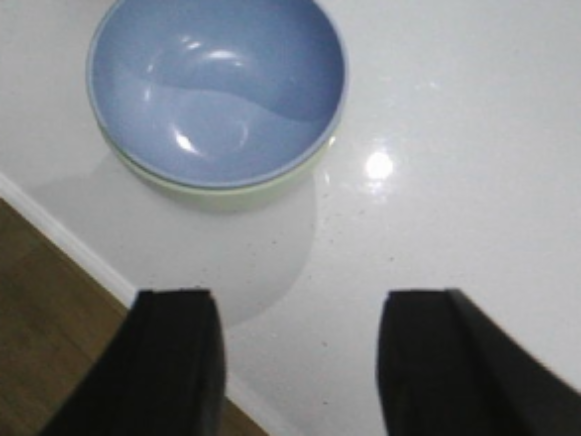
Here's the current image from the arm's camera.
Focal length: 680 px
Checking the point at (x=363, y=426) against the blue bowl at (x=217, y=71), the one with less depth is the point at (x=363, y=426).
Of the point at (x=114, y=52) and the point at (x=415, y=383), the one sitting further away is the point at (x=114, y=52).
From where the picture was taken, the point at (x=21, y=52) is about 43.7 centimeters away.
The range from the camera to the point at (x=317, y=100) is 37.3 centimeters.
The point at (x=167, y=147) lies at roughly 39.2 centimeters from the camera.
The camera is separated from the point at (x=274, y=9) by 37.6 centimeters.
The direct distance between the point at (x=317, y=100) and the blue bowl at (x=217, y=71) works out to 7.1 centimeters.
